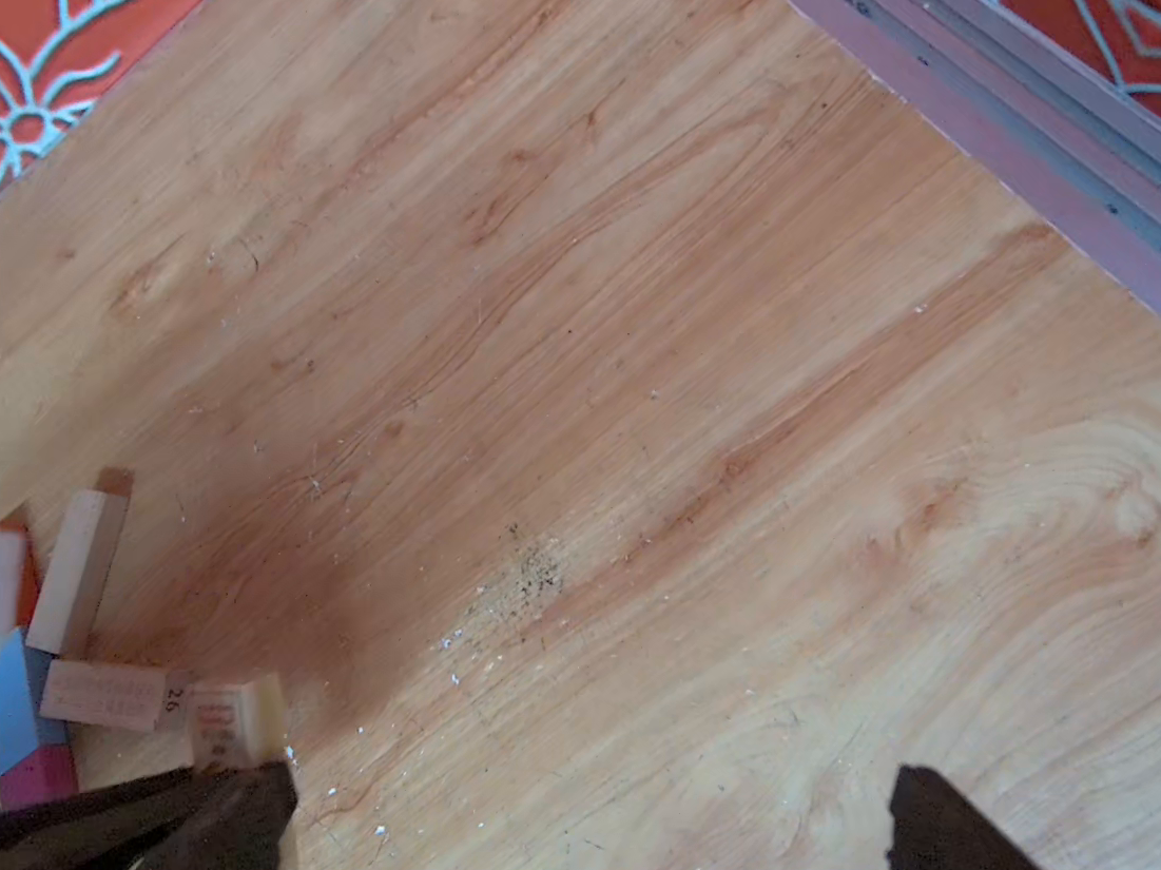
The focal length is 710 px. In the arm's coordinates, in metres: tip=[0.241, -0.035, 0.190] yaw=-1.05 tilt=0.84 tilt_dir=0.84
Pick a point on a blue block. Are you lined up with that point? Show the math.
Blue block: pixel (10, 709)
Spot straight below the gripper: (755, 718)
Gap right in the image ≈ -0.358 m
Gap up in the image ≈ -0.005 m
Image right, in the arm's axes = (cos(yaw), sin(yaw)) = (cos(-1.05), sin(-1.05)) = (0.498, -0.867)
Image up, in the arm's axes = (-sin(yaw), cos(yaw)) = (0.867, 0.498)
Move = gap right × image right + gap up × image up = -0.358 × (0.498, -0.867) + (-0.005) × (0.867, 0.498) = (-0.183, 0.308) m
Target = tip + move = (0.241, -0.035) + (-0.183, 0.308) = (0.058, 0.273) m
Length of the move = √((-0.183)² + 0.308²) = 0.358 m
Lined up (within 0.02 m)? 0.358 ≥ 0.02, so no
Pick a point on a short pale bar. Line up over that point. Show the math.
Short pale bar: pixel (108, 698)
Spot straight below the gripper: (755, 718)
Gap right in the image ≈ -0.296 m
Gap up in the image ≈ 0.000 m
Image right, in the arm's axes = (cos(yaw), sin(yaw)) = (cos(-1.05), sin(-1.05)) = (0.498, -0.867)
Image up, in the arm's axes = (-sin(yaw), cos(yaw)) = (0.867, 0.498)
Move = gap right × image right + gap up × image up = -0.296 × (0.498, -0.867) + 0.000 × (0.867, 0.498) = (-0.147, 0.257) m
Target = tip + move = (0.241, -0.035) + (-0.147, 0.257) = (0.094, 0.222) m
Length of the move = √((-0.147)² + 0.257²) = 0.296 m
Already lined up (within 0.02 m)? 0.296 ≥ 0.02, so no
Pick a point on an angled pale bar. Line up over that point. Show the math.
Angled pale bar: pixel (85, 572)
Spot straight below the gripper: (755, 718)
Gap right in the image ≈ -0.329 m
Gap up in the image ≈ 0.056 m
Image right, in the arm's axes = (cos(yaw), sin(yaw)) = (cos(-1.05), sin(-1.05)) = (0.498, -0.867)
Image up, in the arm's axes = (-sin(yaw), cos(yaw)) = (0.867, 0.498)
Move = gap right × image right + gap up × image up = -0.329 × (0.498, -0.867) + 0.056 × (0.867, 0.498) = (-0.115, 0.313) m
Target = tip + move = (0.241, -0.035) + (-0.115, 0.313) = (0.126, 0.278) m
Length of the move = √((-0.115)² + 0.313²) = 0.333 m
Already lined up (within 0.02 m)? 0.333 ≥ 0.02, so no
